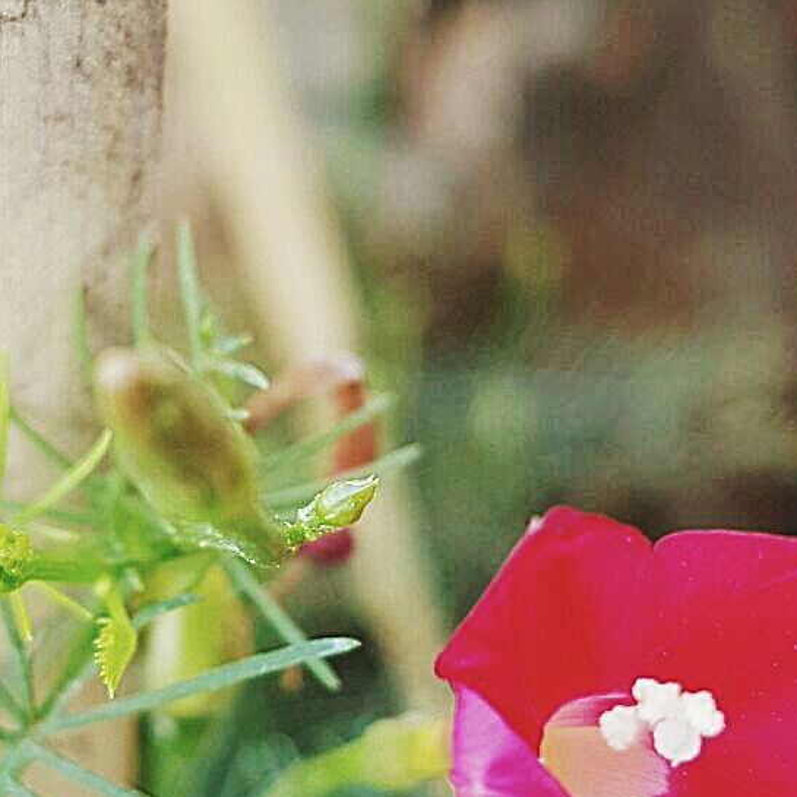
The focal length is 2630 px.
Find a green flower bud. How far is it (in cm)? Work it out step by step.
Position in the image: (186, 454)
Opposite edges: (110, 348), (268, 563)
Size in the image = √((268 - 110)² + (563 - 348)²) = 267 px
Real size ≈ 1.1 cm
Distance from the camera = focal length · real size / size in the image = 2630 · 1.1 / 267 = 10.8 cm
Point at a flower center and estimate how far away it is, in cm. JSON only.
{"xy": [626, 746], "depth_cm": 12.1}
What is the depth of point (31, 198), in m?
0.112
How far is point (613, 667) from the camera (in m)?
0.119
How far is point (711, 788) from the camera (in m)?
0.119
